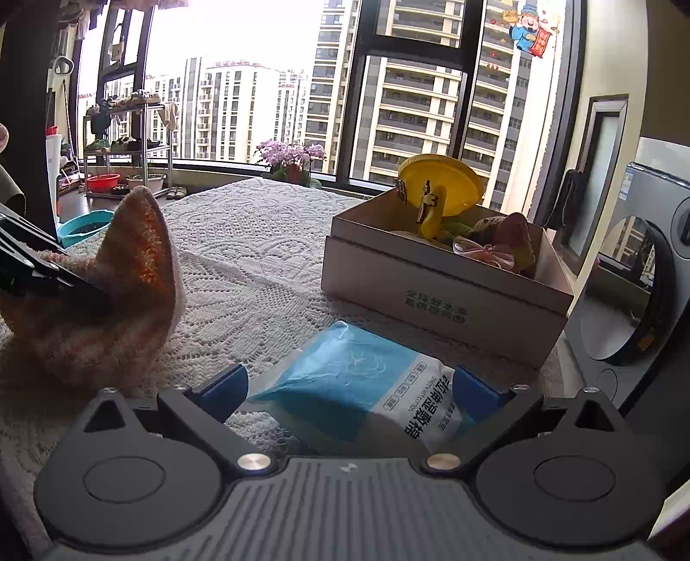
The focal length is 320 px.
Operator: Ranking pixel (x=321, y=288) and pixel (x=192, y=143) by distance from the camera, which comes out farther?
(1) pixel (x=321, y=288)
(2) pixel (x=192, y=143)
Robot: 2
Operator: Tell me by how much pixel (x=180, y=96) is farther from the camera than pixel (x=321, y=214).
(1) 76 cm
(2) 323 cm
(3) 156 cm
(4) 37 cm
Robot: 3
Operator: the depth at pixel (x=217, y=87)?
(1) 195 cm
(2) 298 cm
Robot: 1
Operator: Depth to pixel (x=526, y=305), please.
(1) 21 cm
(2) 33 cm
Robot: 1
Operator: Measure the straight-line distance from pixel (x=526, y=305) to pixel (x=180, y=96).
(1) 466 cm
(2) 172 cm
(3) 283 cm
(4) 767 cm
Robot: 3
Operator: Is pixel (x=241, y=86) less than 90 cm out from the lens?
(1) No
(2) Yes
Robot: 1
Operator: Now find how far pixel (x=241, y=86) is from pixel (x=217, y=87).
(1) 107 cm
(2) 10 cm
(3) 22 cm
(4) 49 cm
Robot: 3
